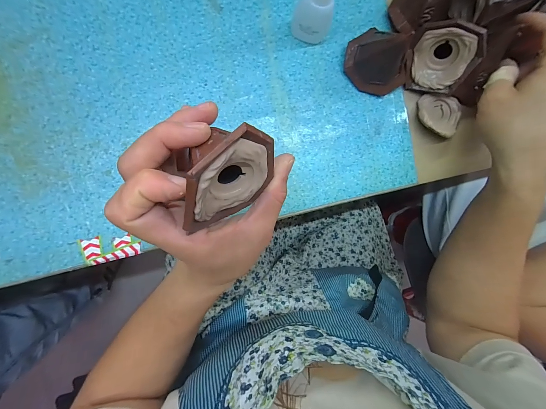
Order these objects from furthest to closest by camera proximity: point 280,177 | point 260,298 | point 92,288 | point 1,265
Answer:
point 92,288 → point 260,298 → point 1,265 → point 280,177

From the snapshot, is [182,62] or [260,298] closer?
[182,62]

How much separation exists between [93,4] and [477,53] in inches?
14.19

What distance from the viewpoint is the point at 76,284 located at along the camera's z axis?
90.2cm

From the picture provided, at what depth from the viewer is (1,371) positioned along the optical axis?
1.450ft

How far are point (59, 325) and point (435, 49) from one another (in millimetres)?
866

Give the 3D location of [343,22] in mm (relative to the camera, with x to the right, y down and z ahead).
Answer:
(74, -190, 269)

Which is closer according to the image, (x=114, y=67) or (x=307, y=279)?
(x=114, y=67)

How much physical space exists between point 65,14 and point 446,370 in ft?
1.633

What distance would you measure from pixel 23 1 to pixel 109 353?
0.339 meters

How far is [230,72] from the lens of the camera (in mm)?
255

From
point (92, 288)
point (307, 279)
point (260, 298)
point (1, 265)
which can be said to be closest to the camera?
point (1, 265)

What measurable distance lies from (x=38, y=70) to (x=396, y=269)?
577 mm

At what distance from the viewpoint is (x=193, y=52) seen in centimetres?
25.1

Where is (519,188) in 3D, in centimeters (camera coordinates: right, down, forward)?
(21.3, -1.4, 22.2)

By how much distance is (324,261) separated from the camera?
440mm

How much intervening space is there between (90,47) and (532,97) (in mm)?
384

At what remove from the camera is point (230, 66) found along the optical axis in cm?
25.5

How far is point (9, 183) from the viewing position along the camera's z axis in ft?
0.772

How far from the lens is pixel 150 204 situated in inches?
4.97

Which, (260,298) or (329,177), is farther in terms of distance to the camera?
(260,298)

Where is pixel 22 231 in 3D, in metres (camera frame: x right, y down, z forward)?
(-0.233, 0.026, 0.238)

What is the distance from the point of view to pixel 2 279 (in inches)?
9.33
